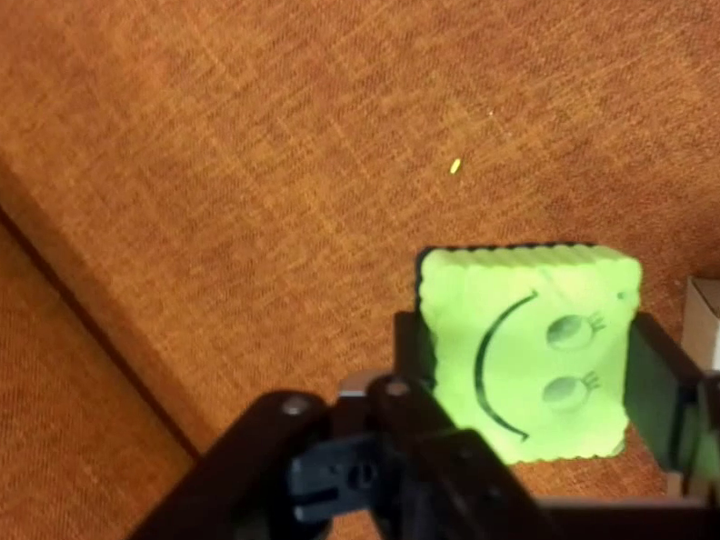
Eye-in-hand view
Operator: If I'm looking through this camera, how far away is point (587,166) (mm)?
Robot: 304 mm
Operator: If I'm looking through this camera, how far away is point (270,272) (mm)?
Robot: 357 mm
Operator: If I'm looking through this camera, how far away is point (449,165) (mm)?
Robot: 319 mm
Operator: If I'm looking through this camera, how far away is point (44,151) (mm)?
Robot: 367 mm
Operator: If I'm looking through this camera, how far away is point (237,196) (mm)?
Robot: 347 mm
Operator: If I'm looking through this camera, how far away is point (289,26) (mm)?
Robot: 316 mm
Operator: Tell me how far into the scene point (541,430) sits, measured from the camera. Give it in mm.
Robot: 158 mm
